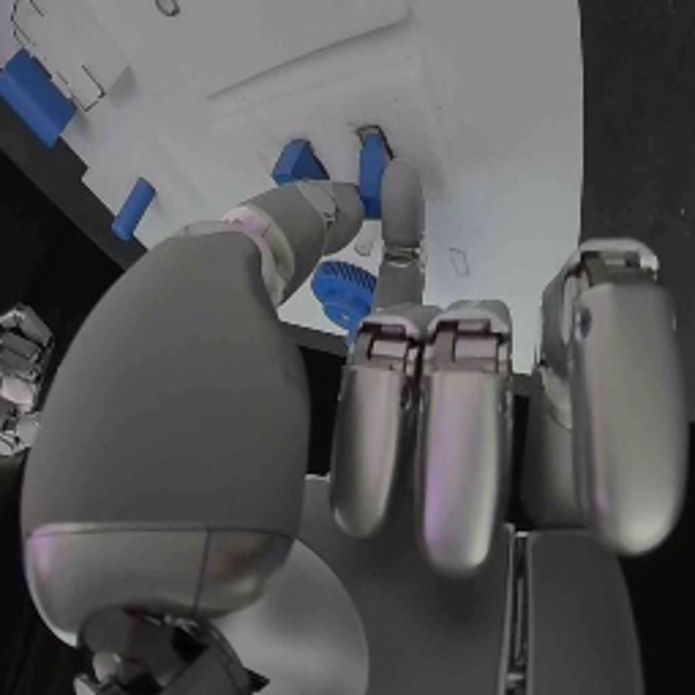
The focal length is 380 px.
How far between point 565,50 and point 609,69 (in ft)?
0.057

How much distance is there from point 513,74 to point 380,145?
52mm

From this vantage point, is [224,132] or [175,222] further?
[175,222]

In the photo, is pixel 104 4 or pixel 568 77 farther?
pixel 104 4

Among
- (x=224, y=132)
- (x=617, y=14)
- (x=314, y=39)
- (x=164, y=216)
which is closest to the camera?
(x=617, y=14)

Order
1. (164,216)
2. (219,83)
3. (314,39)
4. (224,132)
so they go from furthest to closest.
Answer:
(164,216) → (224,132) → (219,83) → (314,39)

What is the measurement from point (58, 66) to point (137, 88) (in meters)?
0.053

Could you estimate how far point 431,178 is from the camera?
0.457 feet

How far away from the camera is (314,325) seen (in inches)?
14.45

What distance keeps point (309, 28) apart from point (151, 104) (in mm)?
122

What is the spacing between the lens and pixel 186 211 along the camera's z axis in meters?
0.243

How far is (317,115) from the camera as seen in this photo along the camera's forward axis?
0.441 ft

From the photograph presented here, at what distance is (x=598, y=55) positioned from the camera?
8.6 centimetres

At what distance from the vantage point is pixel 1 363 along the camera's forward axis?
236 mm

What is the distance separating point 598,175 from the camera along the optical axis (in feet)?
0.389

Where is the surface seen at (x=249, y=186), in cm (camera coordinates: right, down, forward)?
(-5.4, -7.0, 19.3)

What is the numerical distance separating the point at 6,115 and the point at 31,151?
50 mm

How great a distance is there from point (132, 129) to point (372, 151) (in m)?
0.169

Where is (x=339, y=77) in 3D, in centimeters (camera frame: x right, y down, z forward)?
(-0.2, -7.9, 12.2)

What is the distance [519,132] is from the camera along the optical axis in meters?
0.115

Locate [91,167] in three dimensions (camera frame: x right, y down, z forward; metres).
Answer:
(-0.219, -0.117, 0.256)

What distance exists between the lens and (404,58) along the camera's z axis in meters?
0.109

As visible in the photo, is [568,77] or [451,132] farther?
[451,132]
